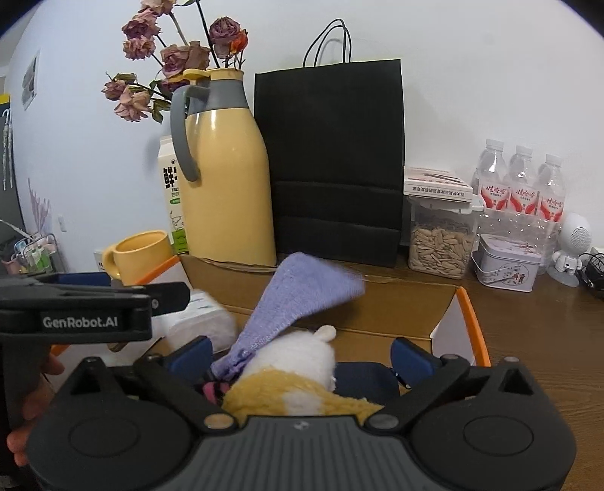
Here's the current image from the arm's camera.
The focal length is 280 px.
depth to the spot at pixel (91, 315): 4.1 inches.
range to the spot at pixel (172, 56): 11.9 inches.
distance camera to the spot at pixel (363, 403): 5.0 inches.
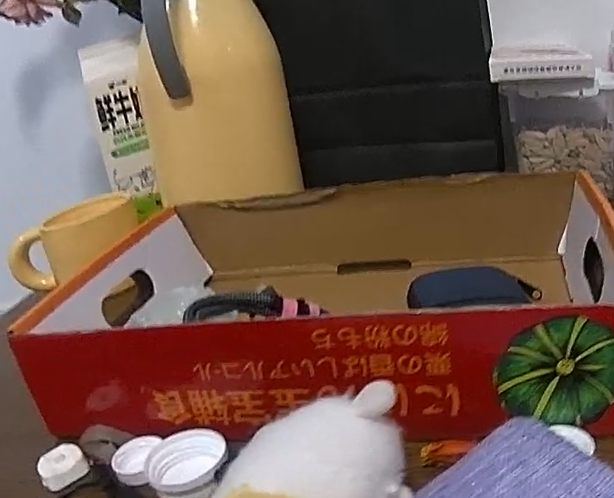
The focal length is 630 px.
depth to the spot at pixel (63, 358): 12.6 inches.
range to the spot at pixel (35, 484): 12.3 inches.
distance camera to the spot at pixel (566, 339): 9.8 inches.
